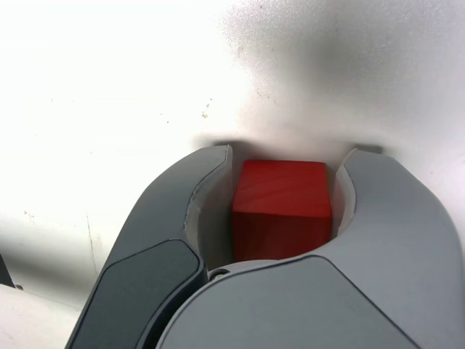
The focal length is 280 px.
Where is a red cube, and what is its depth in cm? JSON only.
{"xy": [281, 205], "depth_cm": 11.3}
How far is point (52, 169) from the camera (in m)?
0.177
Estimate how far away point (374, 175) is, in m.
0.088
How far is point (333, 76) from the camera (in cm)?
11.5
